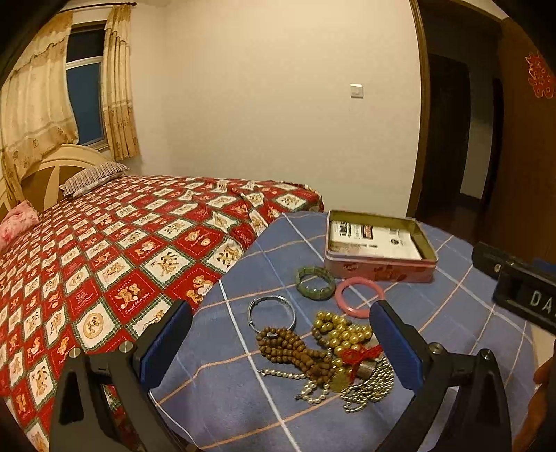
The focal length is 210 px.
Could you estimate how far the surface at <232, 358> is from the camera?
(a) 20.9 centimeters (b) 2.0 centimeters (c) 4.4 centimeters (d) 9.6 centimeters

(a) 20.9 centimeters

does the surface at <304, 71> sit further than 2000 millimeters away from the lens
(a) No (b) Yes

(a) No

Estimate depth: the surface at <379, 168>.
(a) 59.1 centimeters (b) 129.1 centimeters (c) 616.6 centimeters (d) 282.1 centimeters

(b) 129.1 centimeters

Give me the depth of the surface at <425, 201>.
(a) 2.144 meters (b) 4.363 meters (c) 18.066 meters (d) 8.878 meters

(a) 2.144 meters

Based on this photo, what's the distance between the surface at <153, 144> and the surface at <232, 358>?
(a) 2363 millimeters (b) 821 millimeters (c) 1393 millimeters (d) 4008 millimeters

(a) 2363 millimeters

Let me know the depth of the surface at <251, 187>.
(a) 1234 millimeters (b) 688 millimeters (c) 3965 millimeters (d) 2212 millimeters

(b) 688 millimeters

